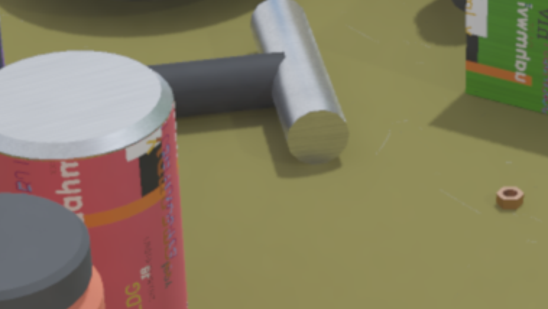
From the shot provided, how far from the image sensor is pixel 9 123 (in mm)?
696

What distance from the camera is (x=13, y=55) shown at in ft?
3.21

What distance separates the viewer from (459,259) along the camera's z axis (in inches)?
32.02

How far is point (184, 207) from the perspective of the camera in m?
0.85

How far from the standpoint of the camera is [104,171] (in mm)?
688

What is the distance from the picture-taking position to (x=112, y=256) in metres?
0.70

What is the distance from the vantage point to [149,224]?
2.329ft

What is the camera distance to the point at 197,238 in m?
0.83
